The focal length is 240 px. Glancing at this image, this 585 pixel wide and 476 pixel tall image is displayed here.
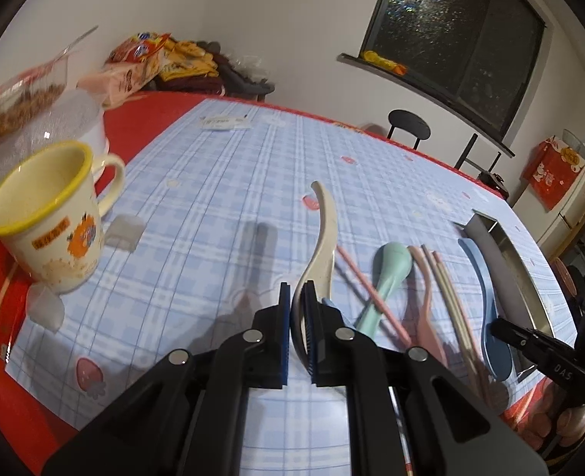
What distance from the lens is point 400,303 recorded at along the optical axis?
0.200 metres

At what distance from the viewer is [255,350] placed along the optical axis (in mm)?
74

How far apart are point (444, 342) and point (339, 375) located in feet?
0.592

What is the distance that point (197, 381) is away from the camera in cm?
6.3

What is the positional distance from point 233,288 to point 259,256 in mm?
39

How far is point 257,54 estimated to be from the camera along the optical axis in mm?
921

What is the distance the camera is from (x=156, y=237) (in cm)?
18.3

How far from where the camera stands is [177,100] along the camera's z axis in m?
0.427

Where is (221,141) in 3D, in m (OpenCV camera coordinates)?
(-0.107, -0.145, 0.324)

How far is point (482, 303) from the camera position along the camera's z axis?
224 mm

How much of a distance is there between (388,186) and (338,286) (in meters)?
0.229

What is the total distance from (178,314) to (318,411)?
115 mm

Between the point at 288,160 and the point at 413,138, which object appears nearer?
the point at 288,160

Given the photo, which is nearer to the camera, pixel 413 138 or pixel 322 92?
pixel 322 92

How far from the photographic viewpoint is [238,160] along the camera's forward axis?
0.974 feet

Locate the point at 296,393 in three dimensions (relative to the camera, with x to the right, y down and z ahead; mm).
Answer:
(2, 101, 130)

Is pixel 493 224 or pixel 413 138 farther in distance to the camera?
pixel 413 138
